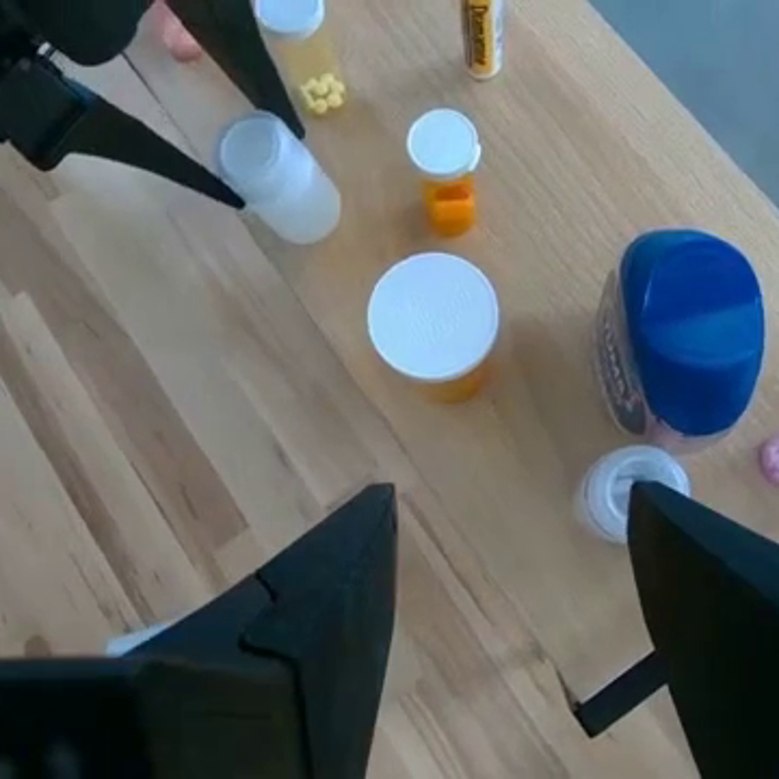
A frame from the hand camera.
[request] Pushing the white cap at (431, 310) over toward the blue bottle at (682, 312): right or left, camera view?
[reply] right
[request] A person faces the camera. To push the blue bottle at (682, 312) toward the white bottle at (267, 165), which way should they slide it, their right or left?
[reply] right
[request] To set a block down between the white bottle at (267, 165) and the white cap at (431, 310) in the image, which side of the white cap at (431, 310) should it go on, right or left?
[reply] left
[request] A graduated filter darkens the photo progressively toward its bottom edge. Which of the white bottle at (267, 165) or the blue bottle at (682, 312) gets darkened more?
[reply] the blue bottle
